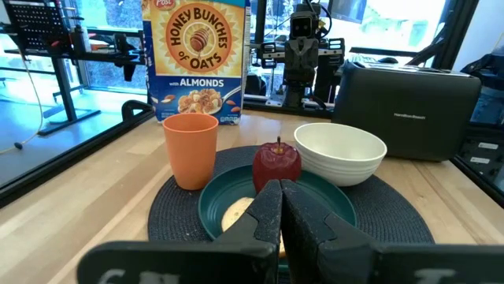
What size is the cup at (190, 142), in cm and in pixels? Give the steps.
Physical size: about 11.9 cm
Endpoints: (190, 113), (190, 189)
Size in pixels = 189 - 113 = 76 px
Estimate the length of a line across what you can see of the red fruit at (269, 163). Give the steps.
Physical size: about 6.7 cm
Endpoints: (253, 169), (298, 155)
Size in pixels = sqrt((298 - 253)^2 + (169 - 155)^2) = 47 px
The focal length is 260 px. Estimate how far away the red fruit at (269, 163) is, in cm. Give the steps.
Depth = focal length * physical size / size in pixels = 260 * 6.7 / 47 = 37.1 cm
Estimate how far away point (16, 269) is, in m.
0.27
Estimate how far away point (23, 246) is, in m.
0.29
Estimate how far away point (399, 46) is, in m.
3.35
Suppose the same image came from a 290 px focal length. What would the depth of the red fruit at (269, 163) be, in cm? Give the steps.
Depth = focal length * physical size / size in pixels = 290 * 6.7 / 47 = 41.3 cm
